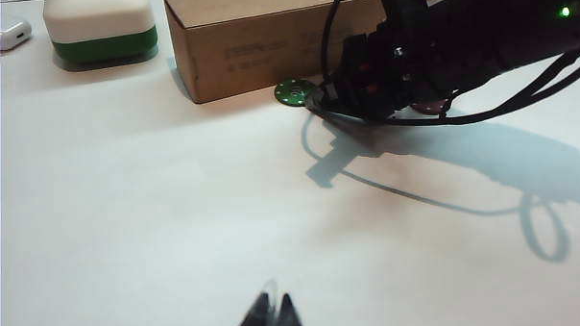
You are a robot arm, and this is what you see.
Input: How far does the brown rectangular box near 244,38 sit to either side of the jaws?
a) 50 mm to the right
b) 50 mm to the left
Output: b) 50 mm to the left
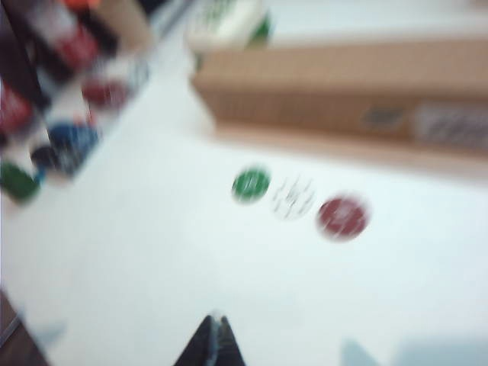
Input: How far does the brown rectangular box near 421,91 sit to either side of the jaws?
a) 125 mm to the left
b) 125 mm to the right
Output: b) 125 mm to the right
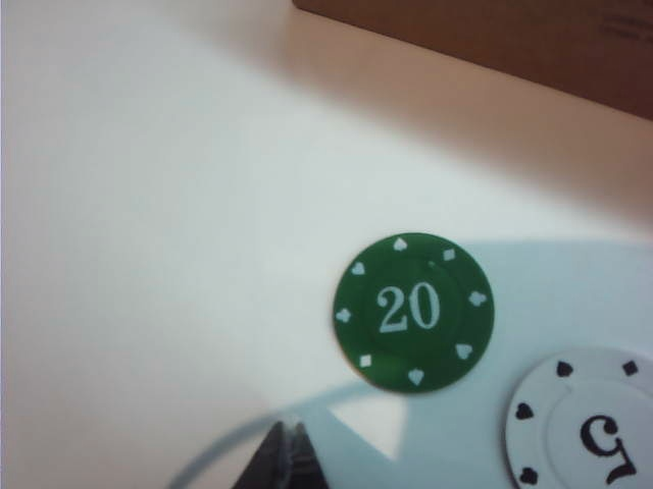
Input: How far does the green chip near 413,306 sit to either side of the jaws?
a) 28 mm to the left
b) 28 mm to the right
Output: b) 28 mm to the right
